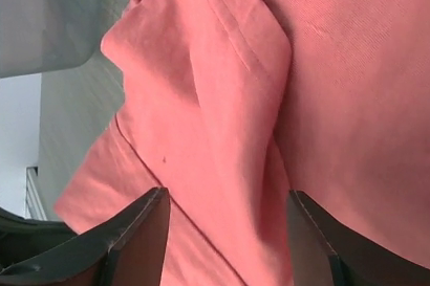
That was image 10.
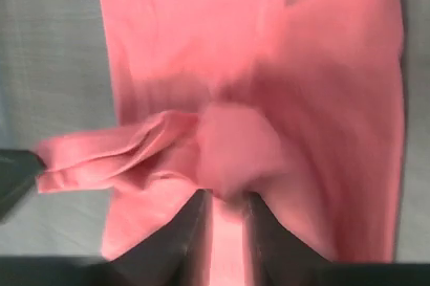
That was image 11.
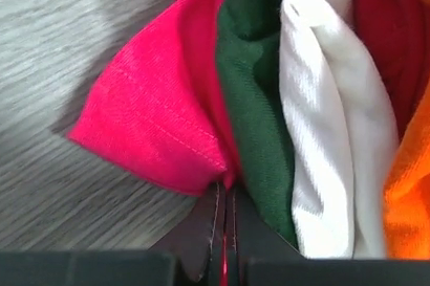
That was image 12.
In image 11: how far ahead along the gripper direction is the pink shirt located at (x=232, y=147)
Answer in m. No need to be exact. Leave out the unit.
0.05

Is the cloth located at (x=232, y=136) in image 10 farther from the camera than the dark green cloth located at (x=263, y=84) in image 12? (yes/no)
Yes

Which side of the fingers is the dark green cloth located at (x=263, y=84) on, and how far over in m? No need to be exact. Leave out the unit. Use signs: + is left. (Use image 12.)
-0.01

